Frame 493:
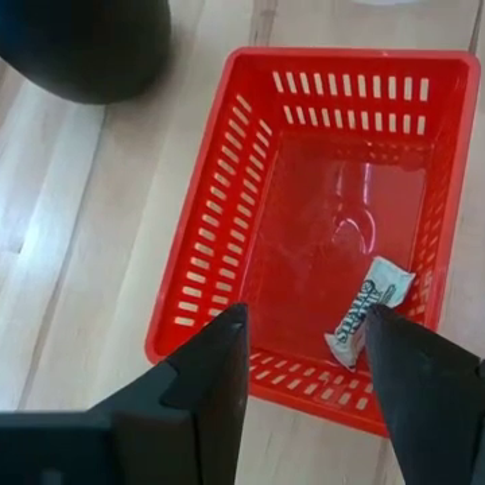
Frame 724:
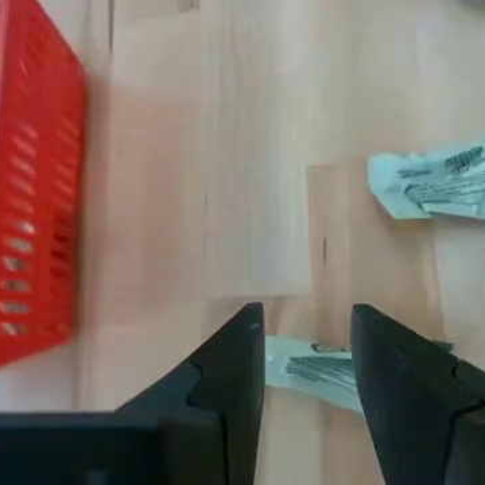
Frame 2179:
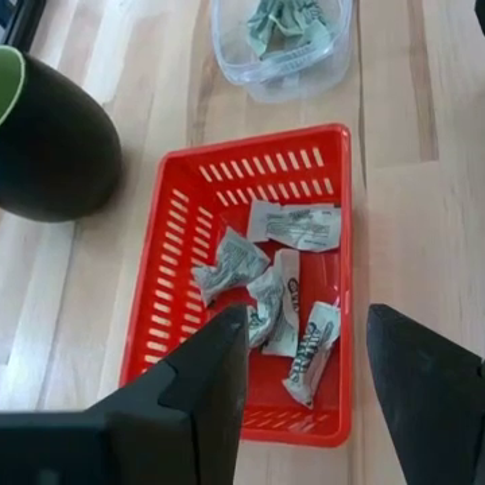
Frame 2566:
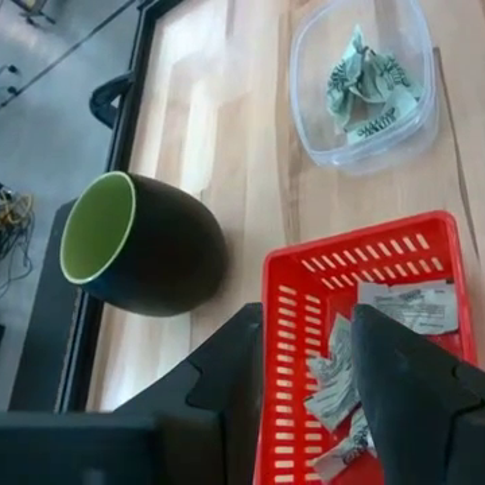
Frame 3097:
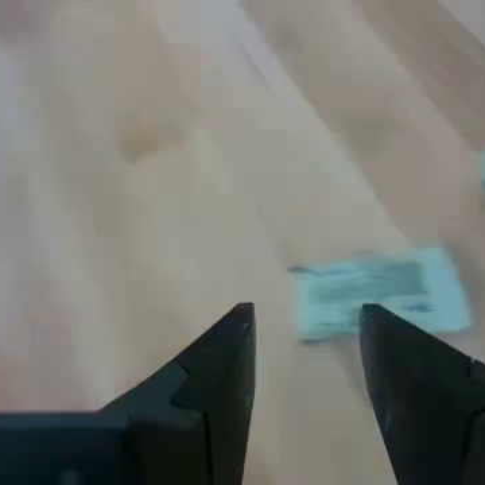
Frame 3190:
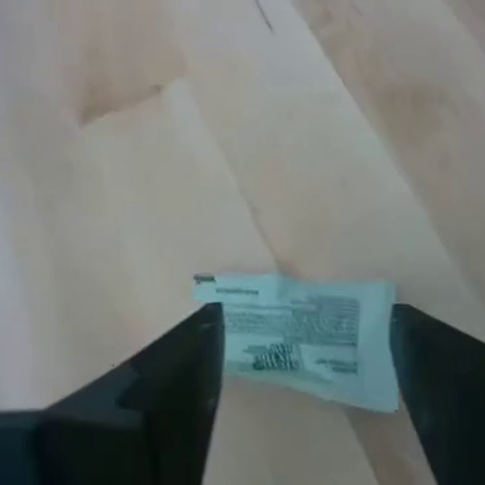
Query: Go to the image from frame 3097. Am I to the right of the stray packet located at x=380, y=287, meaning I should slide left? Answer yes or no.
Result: no
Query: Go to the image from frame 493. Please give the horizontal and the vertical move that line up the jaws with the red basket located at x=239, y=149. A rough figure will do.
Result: left by 0.03 m and up by 0.03 m
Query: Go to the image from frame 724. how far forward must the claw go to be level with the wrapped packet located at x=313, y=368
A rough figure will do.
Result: about 0.03 m
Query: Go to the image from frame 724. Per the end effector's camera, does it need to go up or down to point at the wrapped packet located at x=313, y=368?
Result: down
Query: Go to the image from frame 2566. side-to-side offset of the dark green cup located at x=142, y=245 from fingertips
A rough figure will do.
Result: left by 0.09 m
